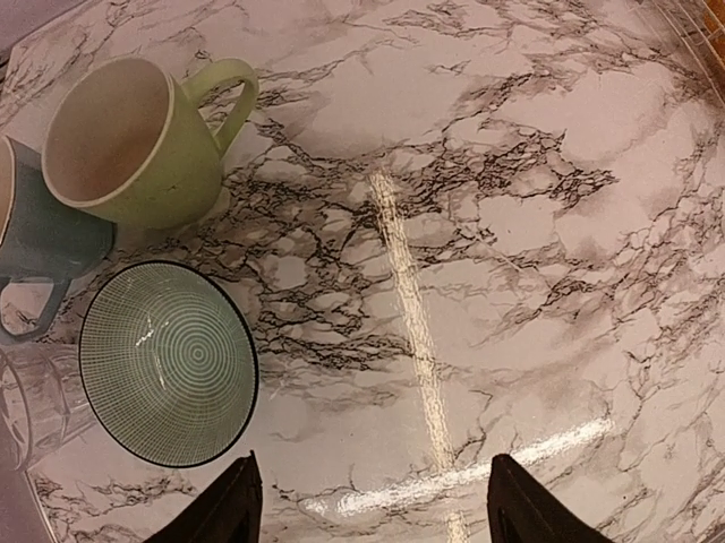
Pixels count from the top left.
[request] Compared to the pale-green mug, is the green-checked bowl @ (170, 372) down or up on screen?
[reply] down
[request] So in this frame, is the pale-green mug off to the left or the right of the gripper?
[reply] left
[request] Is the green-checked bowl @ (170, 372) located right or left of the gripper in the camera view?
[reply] left
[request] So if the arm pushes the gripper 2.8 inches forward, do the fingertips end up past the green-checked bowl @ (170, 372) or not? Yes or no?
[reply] no
